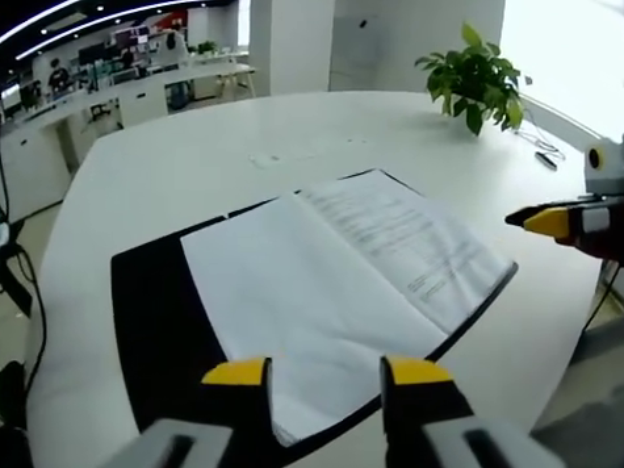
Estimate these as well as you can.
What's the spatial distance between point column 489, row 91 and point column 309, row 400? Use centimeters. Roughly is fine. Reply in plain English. The direct distance between point column 489, row 91 and point column 309, row 400 works out to 85 centimeters.
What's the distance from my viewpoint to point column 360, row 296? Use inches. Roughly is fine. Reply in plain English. The estimated depth of point column 360, row 296 from the camera is 11 inches.
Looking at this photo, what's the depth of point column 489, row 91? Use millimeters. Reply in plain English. The distance from the camera to point column 489, row 91 is 603 millimeters.
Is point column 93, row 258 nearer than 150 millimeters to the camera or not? no
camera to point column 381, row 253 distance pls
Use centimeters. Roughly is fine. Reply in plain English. The depth of point column 381, row 253 is 33 centimeters.
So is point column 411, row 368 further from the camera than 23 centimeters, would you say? no
